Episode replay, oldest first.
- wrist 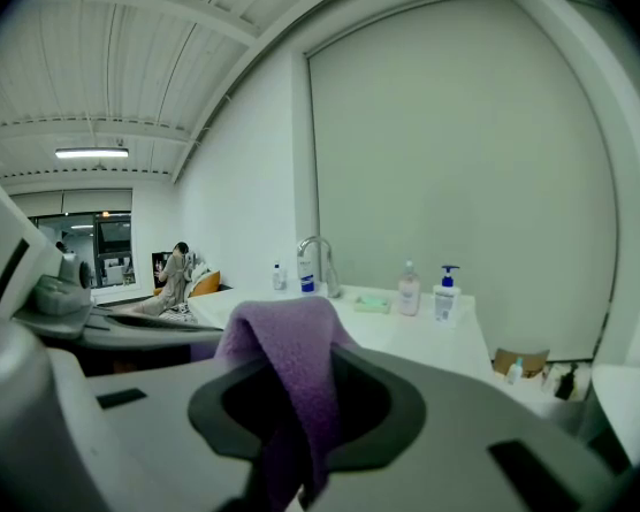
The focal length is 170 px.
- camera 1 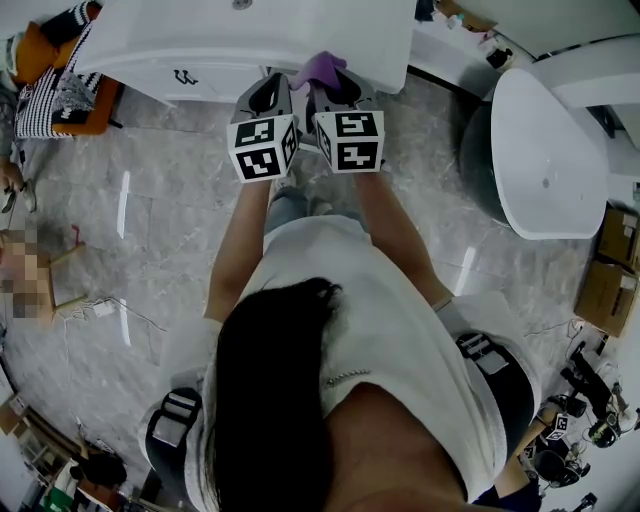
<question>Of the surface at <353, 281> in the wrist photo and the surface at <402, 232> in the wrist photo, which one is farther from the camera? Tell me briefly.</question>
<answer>The farther one is the surface at <353, 281> in the wrist photo.</answer>
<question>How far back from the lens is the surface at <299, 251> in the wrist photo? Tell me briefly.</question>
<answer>About 63.2 centimeters.</answer>
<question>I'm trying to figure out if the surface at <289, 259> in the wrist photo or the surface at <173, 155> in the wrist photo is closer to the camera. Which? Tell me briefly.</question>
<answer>Closer: the surface at <289, 259> in the wrist photo</answer>
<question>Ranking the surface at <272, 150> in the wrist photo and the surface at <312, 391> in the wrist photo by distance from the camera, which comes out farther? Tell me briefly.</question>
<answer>The more distant is the surface at <272, 150> in the wrist photo.</answer>
